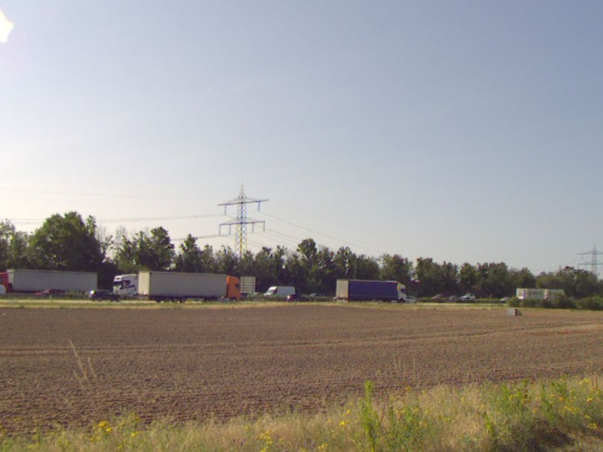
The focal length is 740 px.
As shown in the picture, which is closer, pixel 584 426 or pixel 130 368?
pixel 584 426

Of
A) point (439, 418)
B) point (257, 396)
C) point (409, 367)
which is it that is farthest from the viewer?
point (409, 367)

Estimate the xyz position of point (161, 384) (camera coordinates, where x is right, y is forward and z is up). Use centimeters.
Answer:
(-305, 1579, -331)

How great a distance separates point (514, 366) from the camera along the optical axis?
83.9ft

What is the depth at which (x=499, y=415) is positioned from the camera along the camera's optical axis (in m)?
8.00

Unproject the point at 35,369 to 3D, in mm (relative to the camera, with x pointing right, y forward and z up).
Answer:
(-6710, 17973, -3458)

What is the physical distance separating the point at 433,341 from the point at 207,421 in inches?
1145

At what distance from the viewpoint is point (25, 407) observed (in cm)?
1134

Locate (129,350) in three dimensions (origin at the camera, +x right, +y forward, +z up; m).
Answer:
(-6.48, 27.30, -4.52)

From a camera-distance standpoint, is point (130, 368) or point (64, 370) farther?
point (130, 368)

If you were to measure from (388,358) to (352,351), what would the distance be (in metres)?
3.75

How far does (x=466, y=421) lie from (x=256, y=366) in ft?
47.0

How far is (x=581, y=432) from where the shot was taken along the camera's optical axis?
28.8 feet

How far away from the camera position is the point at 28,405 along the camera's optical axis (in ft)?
38.0

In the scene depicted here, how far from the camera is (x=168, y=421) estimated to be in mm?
10756

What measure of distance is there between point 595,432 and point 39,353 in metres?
19.9

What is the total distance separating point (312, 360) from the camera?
80.9ft

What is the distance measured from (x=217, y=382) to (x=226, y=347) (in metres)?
14.4

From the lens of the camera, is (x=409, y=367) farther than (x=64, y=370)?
Yes

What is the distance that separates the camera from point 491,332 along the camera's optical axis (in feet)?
150

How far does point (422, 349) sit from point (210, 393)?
770 inches

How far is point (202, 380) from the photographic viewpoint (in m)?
17.0

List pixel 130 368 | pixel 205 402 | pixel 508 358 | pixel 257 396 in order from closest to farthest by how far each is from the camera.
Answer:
1. pixel 205 402
2. pixel 257 396
3. pixel 130 368
4. pixel 508 358
